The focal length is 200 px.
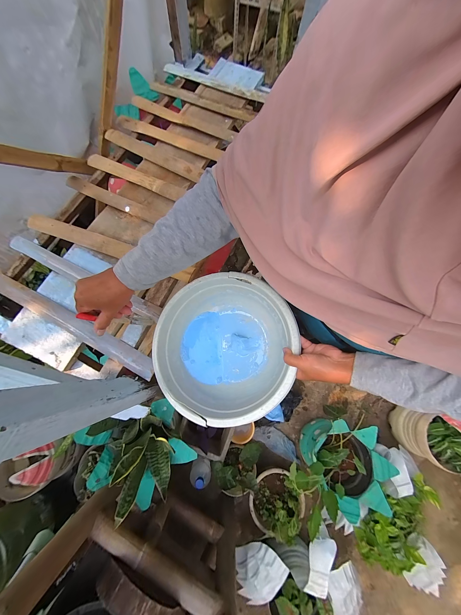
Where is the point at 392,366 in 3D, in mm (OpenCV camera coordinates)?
(233, 84, 292)

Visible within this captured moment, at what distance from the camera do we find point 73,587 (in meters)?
0.619

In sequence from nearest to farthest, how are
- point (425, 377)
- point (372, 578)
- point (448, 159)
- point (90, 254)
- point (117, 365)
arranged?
1. point (448, 159)
2. point (425, 377)
3. point (117, 365)
4. point (90, 254)
5. point (372, 578)

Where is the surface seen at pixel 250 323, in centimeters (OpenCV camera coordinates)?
(5.0, 4.0, 50.7)

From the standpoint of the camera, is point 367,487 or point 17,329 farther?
point 367,487

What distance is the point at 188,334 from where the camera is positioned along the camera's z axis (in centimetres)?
52.3

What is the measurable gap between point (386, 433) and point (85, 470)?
147.7 centimetres

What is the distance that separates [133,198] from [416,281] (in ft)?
2.200

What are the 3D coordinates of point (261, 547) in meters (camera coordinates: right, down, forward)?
(0.124, 0.966, 0.821)

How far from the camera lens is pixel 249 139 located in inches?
9.27

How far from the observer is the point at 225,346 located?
20.33 inches

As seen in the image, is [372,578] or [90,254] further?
[372,578]

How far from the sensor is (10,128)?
0.768 metres

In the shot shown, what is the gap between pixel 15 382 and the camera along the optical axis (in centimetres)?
32.1

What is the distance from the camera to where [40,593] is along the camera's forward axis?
0.425 metres

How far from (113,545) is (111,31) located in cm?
135.9

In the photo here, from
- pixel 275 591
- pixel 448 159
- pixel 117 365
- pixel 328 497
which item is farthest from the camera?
pixel 275 591

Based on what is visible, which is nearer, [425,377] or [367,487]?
[425,377]

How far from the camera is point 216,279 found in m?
0.450

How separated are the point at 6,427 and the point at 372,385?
16.21 inches

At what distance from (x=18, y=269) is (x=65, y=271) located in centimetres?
13.1

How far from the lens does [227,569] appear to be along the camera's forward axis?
704 millimetres

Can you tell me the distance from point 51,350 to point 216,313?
39.5 centimetres
